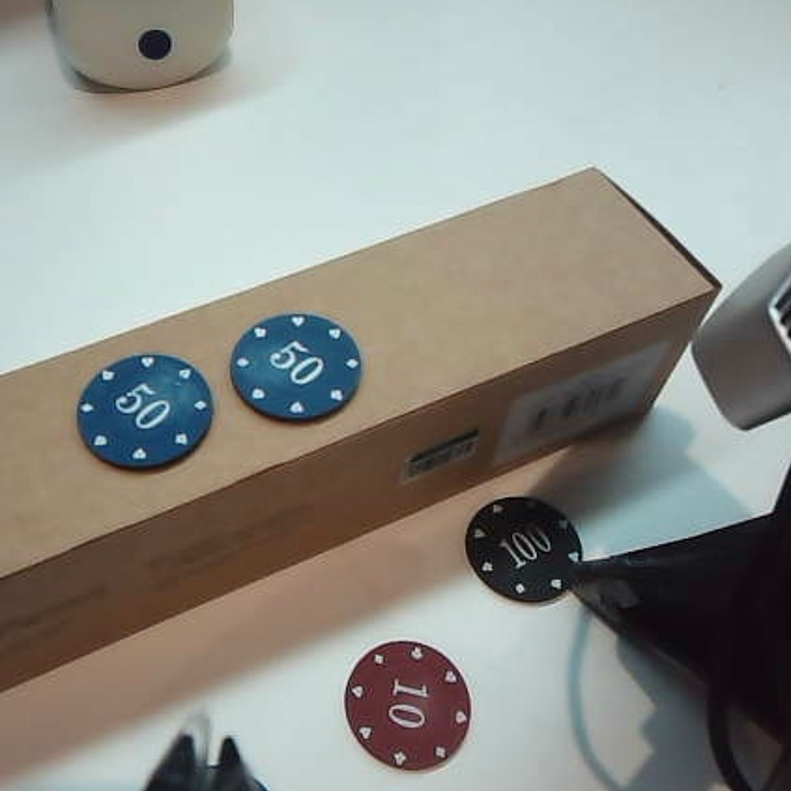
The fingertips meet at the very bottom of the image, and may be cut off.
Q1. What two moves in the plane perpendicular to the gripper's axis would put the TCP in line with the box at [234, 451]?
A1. left 0.6 cm, down 4.0 cm

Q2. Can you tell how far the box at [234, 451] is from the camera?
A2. 23.7 cm

